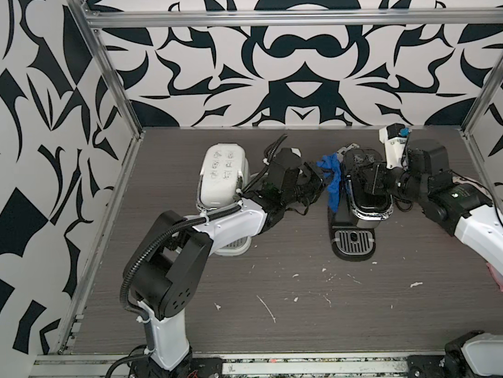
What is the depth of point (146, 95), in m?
1.146
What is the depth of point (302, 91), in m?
1.154
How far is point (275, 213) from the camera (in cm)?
69.4
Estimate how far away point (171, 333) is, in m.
0.574
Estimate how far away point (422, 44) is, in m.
1.025
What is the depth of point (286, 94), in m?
1.148
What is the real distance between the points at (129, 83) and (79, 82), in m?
0.187
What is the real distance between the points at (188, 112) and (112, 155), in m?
0.278
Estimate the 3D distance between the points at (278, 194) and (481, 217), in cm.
36.1
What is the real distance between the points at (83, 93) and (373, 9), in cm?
81.5
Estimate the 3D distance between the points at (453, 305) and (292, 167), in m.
0.538
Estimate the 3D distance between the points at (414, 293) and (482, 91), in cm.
69.6
